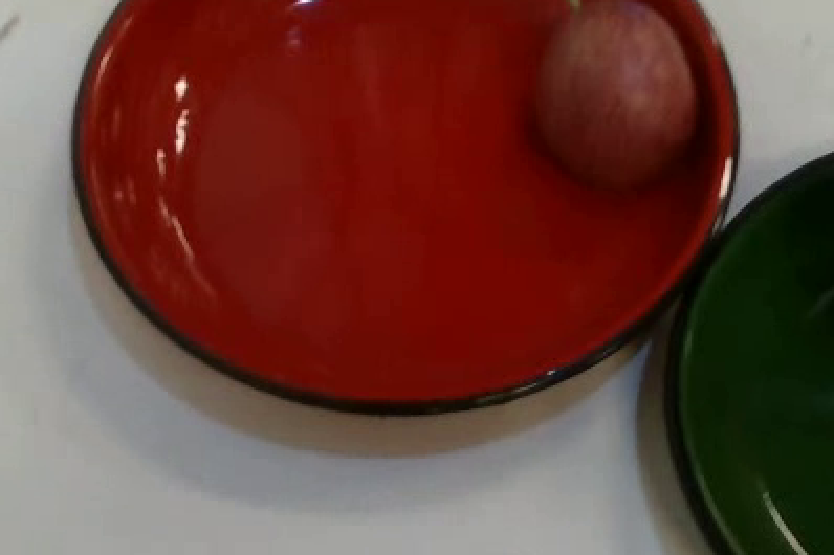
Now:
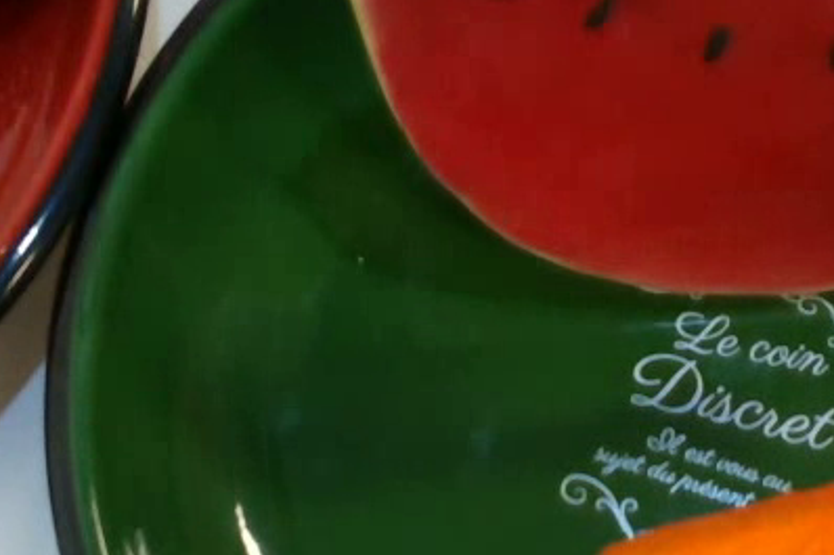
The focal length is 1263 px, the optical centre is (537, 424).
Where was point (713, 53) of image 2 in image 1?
out of view
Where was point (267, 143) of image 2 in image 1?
[765, 271]
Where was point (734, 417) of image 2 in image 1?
out of view
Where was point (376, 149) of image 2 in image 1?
[811, 284]
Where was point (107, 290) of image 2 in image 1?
[698, 321]
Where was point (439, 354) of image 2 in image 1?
[831, 386]
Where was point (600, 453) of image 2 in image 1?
out of view
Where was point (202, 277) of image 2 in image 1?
[729, 327]
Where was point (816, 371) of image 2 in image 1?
out of view
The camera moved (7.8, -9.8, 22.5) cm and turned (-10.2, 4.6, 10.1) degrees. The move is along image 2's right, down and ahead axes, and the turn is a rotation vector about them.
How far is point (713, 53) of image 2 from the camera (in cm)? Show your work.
Match in image 1: out of view, so can't triangulate
Depth by eye ≈ 18.8 cm
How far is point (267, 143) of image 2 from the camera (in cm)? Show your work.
Match in image 1: (765, 271)
Lens distortion: small
With the camera's turn undone = (765, 271) rotated by (10.2, -4.6, -10.1) degrees = (618, 9)
Parallax in x = 618 - 267 = 351 px
Pixels from centre = 618 - 537 = 81 px
Depth = (focal length * move right - pixels from centre * move ahead) / parallax = (1263 * 7.8 - 81 * 22.5) / 351 = (9851.4 - 1822.5) / 351 = 8028.9 / 351 = 22.9 cm
